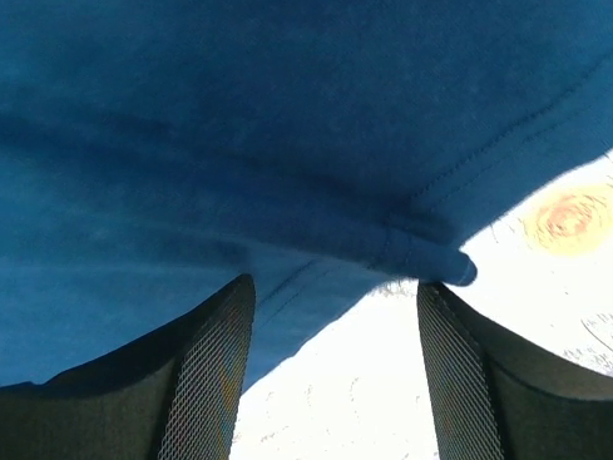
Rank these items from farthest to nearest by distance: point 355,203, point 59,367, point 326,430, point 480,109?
point 326,430 → point 59,367 → point 355,203 → point 480,109

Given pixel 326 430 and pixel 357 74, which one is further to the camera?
pixel 326 430

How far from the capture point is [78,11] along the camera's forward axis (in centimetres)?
9.9

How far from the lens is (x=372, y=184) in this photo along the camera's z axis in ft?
0.44

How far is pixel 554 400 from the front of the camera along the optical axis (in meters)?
0.05

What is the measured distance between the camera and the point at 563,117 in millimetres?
119

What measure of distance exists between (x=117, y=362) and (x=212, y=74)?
63 millimetres

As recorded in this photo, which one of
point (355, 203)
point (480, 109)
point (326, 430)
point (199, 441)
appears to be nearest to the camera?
point (199, 441)

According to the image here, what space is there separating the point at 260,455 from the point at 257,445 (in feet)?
0.04

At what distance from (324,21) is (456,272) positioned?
0.09 meters

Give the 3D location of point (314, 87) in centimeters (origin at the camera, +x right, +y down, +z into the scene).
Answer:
(0.2, -3.3, 11.3)

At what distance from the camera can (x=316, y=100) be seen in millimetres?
115

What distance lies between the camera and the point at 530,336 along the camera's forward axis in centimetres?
20.0

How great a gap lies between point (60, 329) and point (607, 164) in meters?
0.18

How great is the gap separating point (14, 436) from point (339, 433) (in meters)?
0.23

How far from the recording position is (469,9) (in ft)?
0.33

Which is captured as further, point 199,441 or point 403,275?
point 403,275

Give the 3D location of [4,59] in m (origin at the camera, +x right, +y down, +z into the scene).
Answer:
(-0.063, -0.036, 0.105)

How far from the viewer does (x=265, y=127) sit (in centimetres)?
12.1

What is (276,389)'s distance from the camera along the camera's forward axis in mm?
216

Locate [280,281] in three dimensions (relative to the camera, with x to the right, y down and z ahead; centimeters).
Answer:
(-0.8, 1.7, 16.3)

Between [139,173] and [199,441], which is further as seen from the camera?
[139,173]
